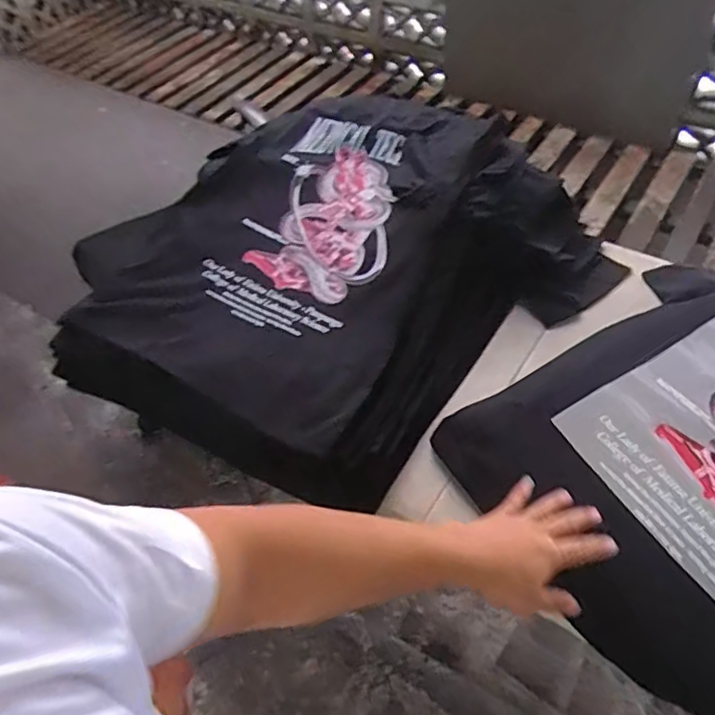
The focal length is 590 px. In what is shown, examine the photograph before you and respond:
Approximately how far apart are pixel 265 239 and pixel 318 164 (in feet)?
0.663

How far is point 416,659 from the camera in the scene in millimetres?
1354

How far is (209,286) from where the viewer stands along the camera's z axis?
3.089 ft

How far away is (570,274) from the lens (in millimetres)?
940

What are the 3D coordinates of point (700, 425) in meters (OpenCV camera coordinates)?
(0.418, 0.082, 0.708)

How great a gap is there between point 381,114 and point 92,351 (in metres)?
0.695

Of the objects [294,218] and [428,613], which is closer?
[294,218]

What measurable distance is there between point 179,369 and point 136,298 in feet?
0.553

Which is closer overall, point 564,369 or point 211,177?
point 564,369

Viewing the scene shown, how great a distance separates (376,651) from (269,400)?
87.2cm

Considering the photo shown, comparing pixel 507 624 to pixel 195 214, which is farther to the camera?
pixel 507 624

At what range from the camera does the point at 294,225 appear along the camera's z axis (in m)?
1.014

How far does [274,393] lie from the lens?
30.63 inches

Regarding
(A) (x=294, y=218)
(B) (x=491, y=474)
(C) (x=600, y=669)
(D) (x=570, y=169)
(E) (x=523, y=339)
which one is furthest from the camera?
(D) (x=570, y=169)

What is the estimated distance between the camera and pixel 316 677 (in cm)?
134.4

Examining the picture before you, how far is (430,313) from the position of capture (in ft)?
2.707

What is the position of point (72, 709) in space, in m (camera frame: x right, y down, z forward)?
(-0.104, 0.128, 0.222)

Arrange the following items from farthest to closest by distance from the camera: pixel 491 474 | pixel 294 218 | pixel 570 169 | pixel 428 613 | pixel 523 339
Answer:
pixel 570 169, pixel 428 613, pixel 294 218, pixel 523 339, pixel 491 474

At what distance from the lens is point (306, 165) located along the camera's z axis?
1.095m

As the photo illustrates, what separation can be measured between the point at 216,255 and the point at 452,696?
1063 mm

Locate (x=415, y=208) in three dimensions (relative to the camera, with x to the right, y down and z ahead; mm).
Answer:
(93, -242, 939)

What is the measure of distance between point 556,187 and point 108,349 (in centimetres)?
77.9

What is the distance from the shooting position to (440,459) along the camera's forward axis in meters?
0.792
